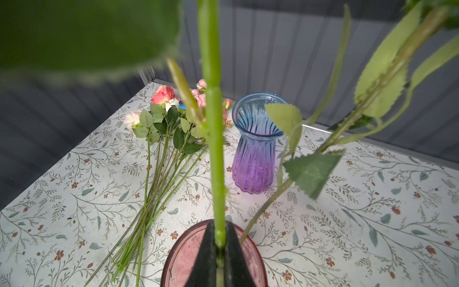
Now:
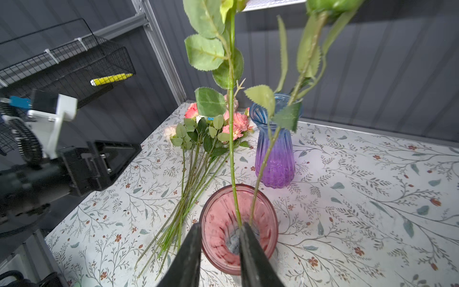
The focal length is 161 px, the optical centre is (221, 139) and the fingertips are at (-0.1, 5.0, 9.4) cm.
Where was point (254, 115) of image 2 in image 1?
[237, 116]
